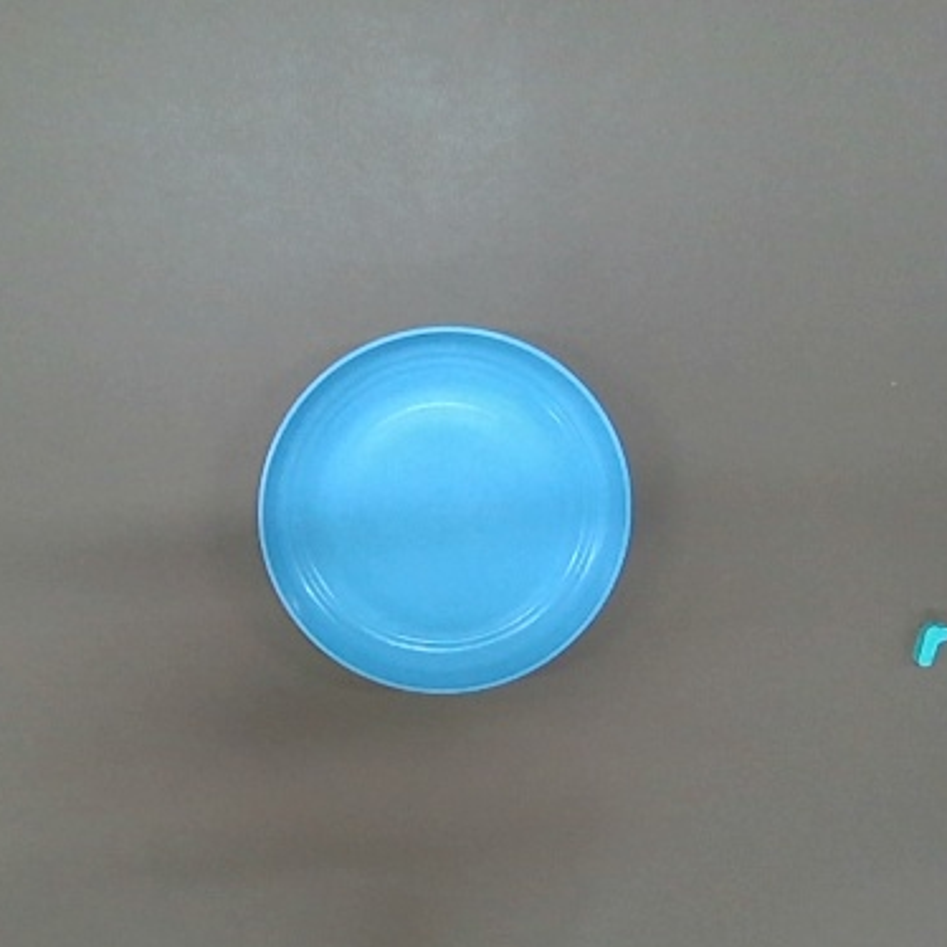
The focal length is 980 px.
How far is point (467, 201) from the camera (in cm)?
49.6
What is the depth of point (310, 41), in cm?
47.2
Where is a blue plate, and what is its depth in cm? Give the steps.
Pixel: (446, 477)
Edge pixels: (259, 510), (629, 510)
Span in the image = 629 - 259 = 370 px
True span ≈ 19.6 cm
Distance from the camera = focal length × true span / span in the image = 980 × 19.6 / 370 = 51.9 cm
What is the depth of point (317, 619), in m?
0.54
